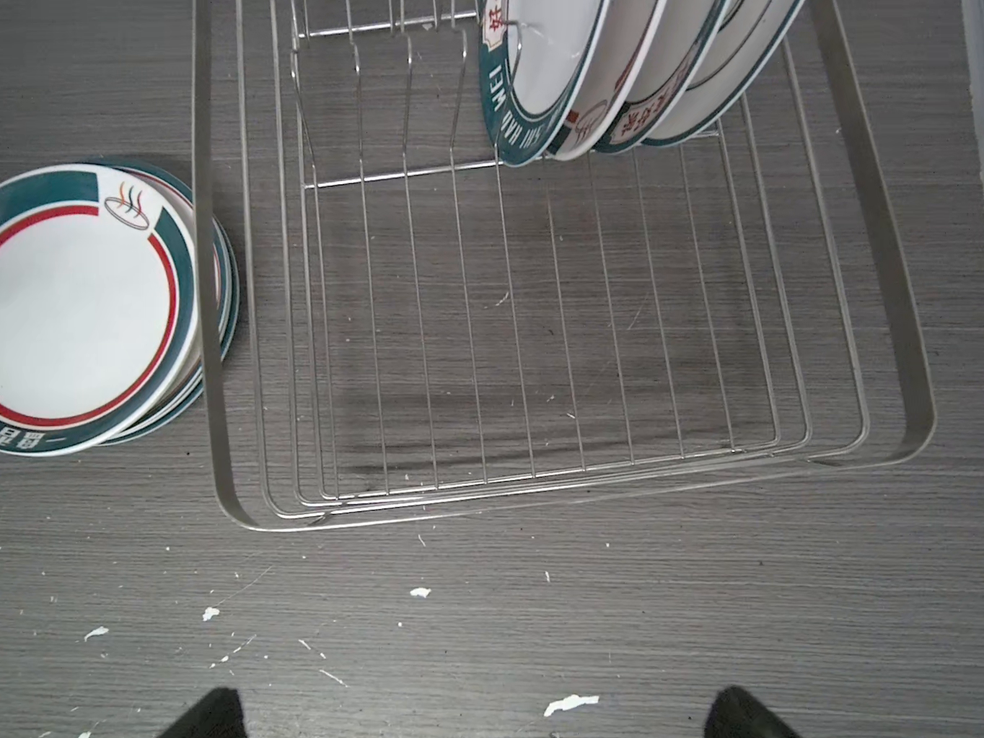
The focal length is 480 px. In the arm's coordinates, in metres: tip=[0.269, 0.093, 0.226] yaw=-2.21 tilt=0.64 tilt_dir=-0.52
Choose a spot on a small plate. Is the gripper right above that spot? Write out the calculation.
Small plate: pixel (542, 34)
Going straight down, the gripper lands at: (505, 582)
Offset right in the image ~ 0.023 m
Offset up in the image ~ 0.242 m
Image right, in the arm's axes = (cos(yaw), sin(yaw)) = (cos(-2.21), sin(-2.21)) = (-0.597, -0.803)
Image up, in the arm's axes = (-sin(yaw), cos(yaw)) = (0.803, -0.597)
Move = offset right * image right + offset up * image up = 0.023 * (-0.597, -0.803) + 0.242 * (0.803, -0.597) = (0.181, -0.163) m
Target = tip + move = (0.269, 0.093) + (0.181, -0.163) = (0.450, -0.070) m
Distance to move = sqrt(0.181**2 + (-0.163)**2) = 0.244 m
Lined up (within 0.02 m)? 0.244 >= 0.02, so no
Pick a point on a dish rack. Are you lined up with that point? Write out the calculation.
Dish rack: pixel (638, 323)
Going straight down, the gripper lands at: (505, 582)
Offset right in the image ~ 0.091 m
Offset up in the image ~ 0.159 m
Image right, in the arm's axes = (cos(yaw), sin(yaw)) = (cos(-2.21), sin(-2.21)) = (-0.597, -0.803)
Image up, in the arm's axes = (-sin(yaw), cos(yaw)) = (0.803, -0.597)
Move = offset right * image right + offset up * image up = 0.091 * (-0.597, -0.803) + 0.159 * (0.803, -0.597) = (0.073, -0.168) m
Target = tip + move = (0.269, 0.093) + (0.073, -0.168) = (0.342, -0.075) m
Distance to move = sqrt(0.073**2 + (-0.168)**2) = 0.183 m
Lined up (within 0.02 m)? 0.183 >= 0.02, so no
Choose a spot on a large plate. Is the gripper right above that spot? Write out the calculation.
Large plate: pixel (56, 305)
Going straight down, the gripper lands at: (505, 582)
Offset right in the image ~ -0.283 m
Offset up in the image ~ 0.165 m
Image right, in the arm's axes = (cos(yaw), sin(yaw)) = (cos(-2.21), sin(-2.21)) = (-0.597, -0.803)
Image up, in the arm's axes = (-sin(yaw), cos(yaw)) = (0.803, -0.597)
Move = offset right * image right + offset up * image up = -0.283 * (-0.597, -0.803) + 0.165 * (0.803, -0.597) = (0.301, 0.129) m
Target = tip + move = (0.269, 0.093) + (0.301, 0.129) = (0.570, 0.222) m
Distance to move = sqrt(0.301**2 + 0.129**2) = 0.327 m
Lined up (within 0.02 m)? 0.327 >= 0.02, so no
